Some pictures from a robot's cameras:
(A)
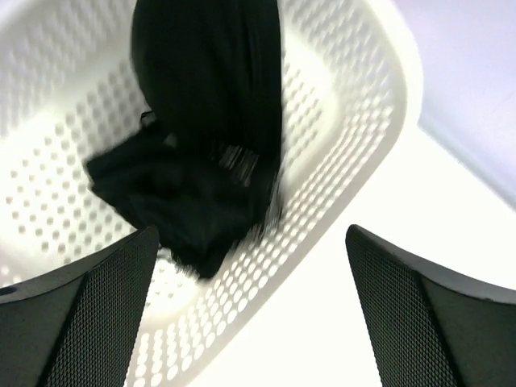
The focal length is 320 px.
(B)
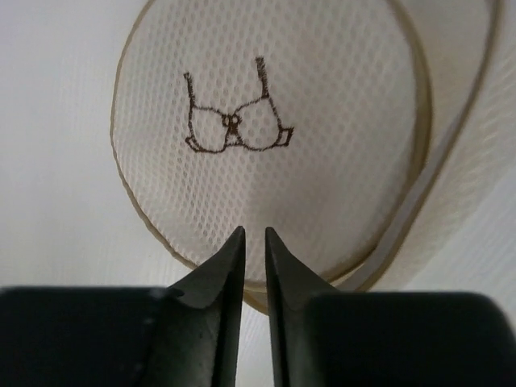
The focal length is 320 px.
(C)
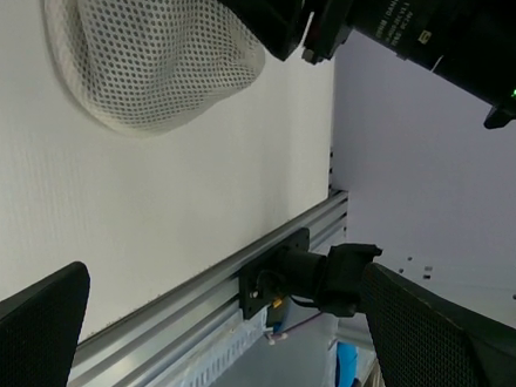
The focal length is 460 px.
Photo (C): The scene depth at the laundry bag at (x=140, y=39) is 295 mm.
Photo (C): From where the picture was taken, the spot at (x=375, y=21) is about 255 mm away.
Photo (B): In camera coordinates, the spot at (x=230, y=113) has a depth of 160 mm.
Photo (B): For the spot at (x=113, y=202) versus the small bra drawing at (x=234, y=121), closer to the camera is the small bra drawing at (x=234, y=121).
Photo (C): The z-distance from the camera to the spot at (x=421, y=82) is 787 mm.
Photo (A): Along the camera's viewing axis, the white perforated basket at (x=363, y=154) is 262 mm out.
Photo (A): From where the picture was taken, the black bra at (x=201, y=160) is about 242 mm away.
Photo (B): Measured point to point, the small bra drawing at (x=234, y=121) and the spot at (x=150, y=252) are 135 mm apart.
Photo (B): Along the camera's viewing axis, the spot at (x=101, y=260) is 259 mm out.
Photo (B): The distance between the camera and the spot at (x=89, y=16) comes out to 183 mm.
